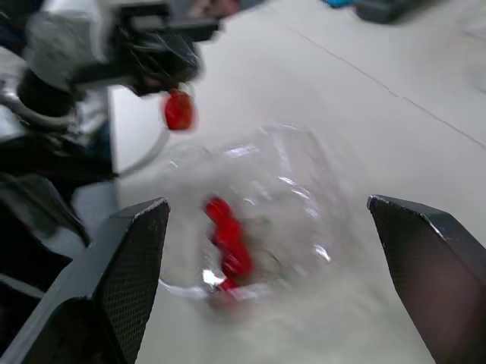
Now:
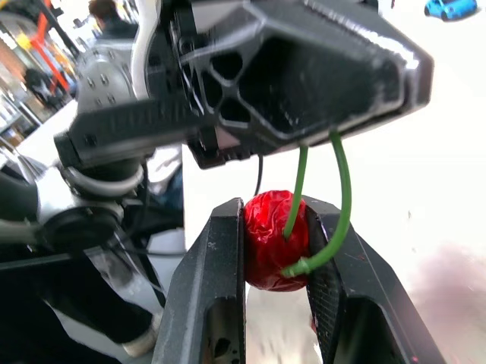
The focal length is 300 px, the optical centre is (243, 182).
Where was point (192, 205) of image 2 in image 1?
[123, 149]
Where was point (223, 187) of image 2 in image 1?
[150, 135]
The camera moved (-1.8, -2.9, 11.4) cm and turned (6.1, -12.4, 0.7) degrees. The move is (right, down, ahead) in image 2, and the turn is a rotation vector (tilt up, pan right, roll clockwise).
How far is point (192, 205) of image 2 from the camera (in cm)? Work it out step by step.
In image 1: (123, 149)
Lens distortion: small
With the camera's turn undone = (123, 149) rotated by (-6.1, 12.4, -0.7) degrees = (194, 183)
Disparity in y = 183 - 205 = -22 px
Pixels from centre = 183 - 182 = 1 px
Depth = (focal length · move down - pixels from centre · move ahead) / disparity = (300 · (-2.9) - 1 · 11.4) / (-22) = (-870 - 11.4) / (-22) = -881.4 / (-22) = 40.1 cm
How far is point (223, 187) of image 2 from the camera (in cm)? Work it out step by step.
In image 1: (150, 135)
Lens distortion: small
With the camera's turn undone = (150, 135) rotated by (-6.1, 12.4, -0.7) degrees = (218, 169)
Disparity in y = 169 - 187 = -18 px
Pixels from centre = 169 - 182 = -13 px
Depth = (focal length · move down - pixels from centre · move ahead) / disparity = (300 · (-2.9) - (-13) · 11.4) / (-18) = (-870 - (-148.2)) / (-18) = -721.8 / (-18) = 40.1 cm
